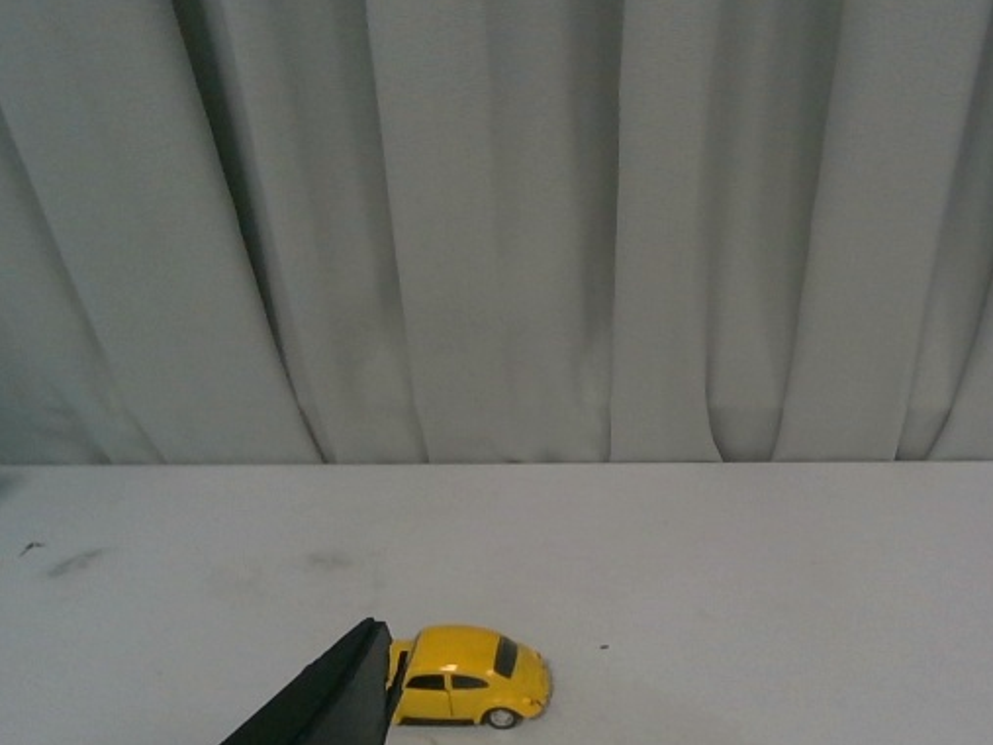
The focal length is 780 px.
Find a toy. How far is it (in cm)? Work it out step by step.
Location: (461, 673)
Edge pixels: (467, 722), (473, 628)
Size in the image = sqrt((473 - 467)^2 + (722 - 628)^2) = 94 px
True size: about 4.7 cm
Depth = focal length * true size / size in the image = 780 * 4.7 / 94 = 39.0 cm
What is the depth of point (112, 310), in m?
0.488
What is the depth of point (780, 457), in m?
0.570
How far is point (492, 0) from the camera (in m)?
0.385
